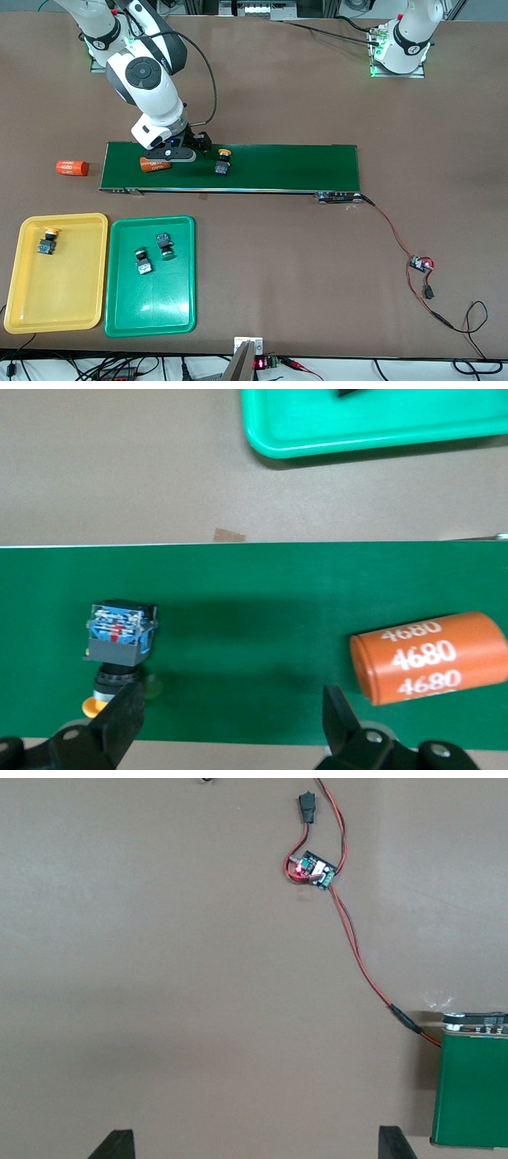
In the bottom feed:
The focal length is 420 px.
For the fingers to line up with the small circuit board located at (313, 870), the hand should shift 4.7 cm to the right.
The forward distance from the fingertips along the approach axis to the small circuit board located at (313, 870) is 41.1 cm.
